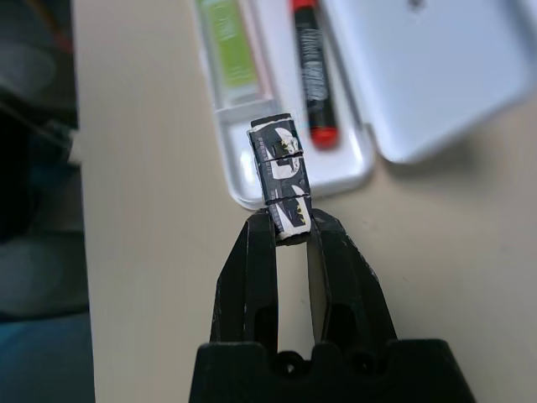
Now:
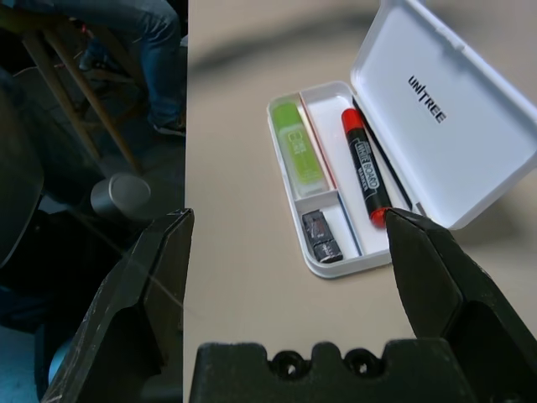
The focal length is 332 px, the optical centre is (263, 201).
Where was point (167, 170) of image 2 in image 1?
hidden
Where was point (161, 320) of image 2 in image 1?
on the gripper
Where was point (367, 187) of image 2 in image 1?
[310, 97]
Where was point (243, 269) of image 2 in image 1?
[155, 198]
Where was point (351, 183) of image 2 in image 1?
[293, 87]
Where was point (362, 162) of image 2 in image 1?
[308, 60]
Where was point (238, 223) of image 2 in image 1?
[148, 137]
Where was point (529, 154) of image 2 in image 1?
[519, 87]
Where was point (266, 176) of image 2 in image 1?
[185, 70]
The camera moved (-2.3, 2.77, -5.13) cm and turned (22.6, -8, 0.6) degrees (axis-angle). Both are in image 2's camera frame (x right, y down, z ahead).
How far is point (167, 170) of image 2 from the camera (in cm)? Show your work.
Match in image 1: hidden, so can't triangulate
Estimated depth ≈ 144.5 cm
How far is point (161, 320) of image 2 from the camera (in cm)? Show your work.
Match in image 1: it moves with the camera, so can't triangulate
Estimated depth ≈ 8.7 cm
